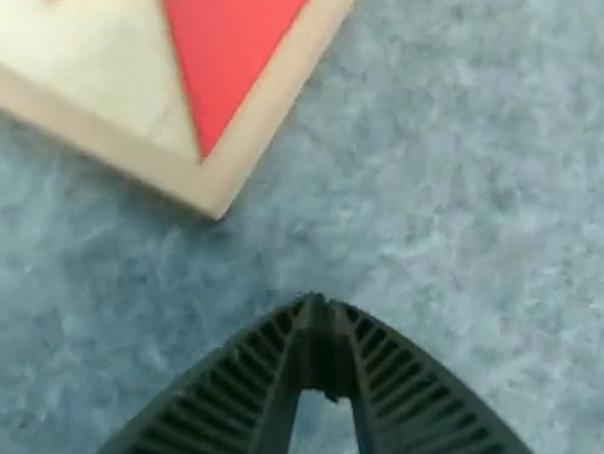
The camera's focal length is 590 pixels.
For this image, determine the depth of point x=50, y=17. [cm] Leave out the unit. 18.5
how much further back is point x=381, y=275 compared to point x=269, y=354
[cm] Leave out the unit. 4.5
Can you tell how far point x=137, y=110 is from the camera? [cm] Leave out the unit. 17.4
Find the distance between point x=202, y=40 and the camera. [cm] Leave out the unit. 17.0
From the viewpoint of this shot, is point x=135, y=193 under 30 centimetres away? yep
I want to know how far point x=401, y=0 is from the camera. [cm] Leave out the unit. 17.9
